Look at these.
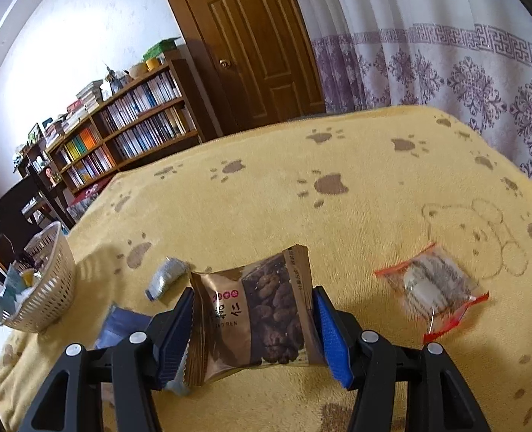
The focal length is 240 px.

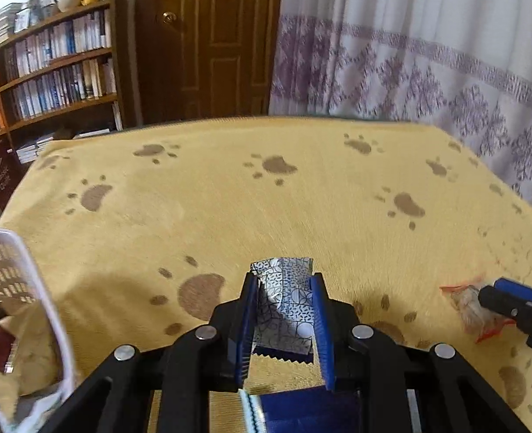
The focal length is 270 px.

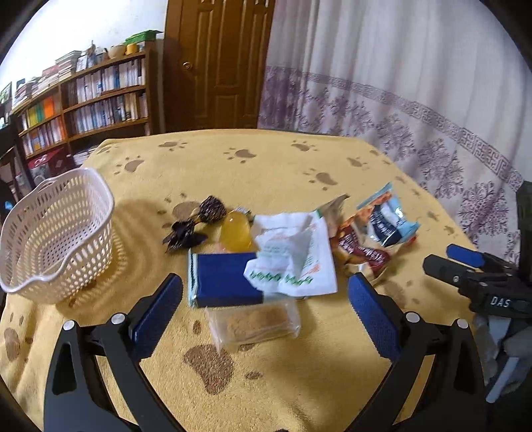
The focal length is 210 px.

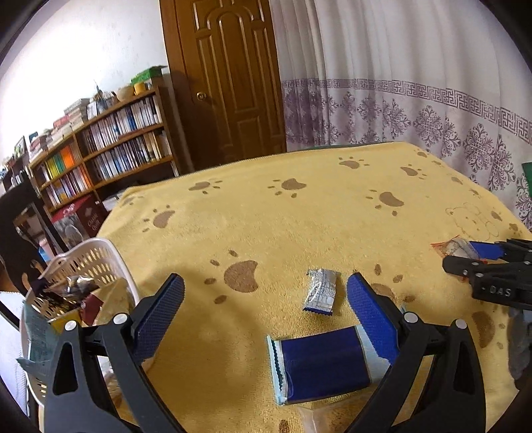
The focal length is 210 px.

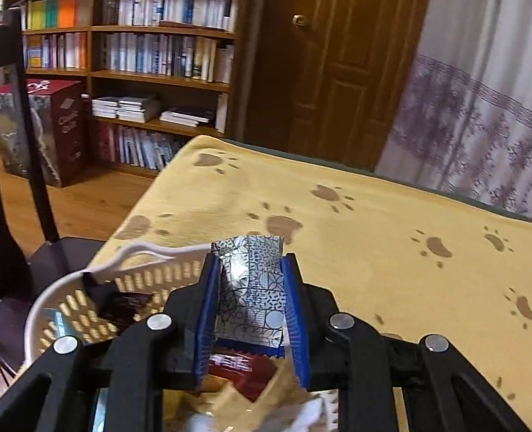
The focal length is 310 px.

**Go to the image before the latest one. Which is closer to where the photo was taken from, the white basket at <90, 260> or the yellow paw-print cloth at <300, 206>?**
white basket

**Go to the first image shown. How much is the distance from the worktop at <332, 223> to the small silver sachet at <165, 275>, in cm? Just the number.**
16.1

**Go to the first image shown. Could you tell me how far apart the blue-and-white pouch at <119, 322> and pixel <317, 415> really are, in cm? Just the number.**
17.8

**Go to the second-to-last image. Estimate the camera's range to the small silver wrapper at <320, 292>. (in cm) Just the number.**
16.7

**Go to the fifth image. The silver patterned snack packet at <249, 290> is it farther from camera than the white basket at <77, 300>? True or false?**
False

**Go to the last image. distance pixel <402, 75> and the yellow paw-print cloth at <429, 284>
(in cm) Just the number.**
147.0

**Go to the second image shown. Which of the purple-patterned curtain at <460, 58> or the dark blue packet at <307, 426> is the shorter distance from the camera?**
dark blue packet

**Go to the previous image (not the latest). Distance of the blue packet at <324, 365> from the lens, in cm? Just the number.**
11.3

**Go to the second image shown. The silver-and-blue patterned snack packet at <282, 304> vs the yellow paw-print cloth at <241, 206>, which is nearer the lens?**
silver-and-blue patterned snack packet

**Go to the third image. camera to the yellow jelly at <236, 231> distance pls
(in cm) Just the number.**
20.6

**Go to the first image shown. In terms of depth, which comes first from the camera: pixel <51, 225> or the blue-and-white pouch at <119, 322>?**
blue-and-white pouch at <119, 322>

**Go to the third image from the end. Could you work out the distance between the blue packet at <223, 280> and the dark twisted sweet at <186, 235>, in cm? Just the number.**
6.5

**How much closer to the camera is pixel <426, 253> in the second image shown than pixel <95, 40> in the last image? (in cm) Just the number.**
103.8

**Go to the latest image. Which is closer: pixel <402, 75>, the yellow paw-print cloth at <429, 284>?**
yellow paw-print cloth at <429, 284>

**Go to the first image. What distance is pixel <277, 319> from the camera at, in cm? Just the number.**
9.6

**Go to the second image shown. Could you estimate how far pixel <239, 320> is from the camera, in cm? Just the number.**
8.1

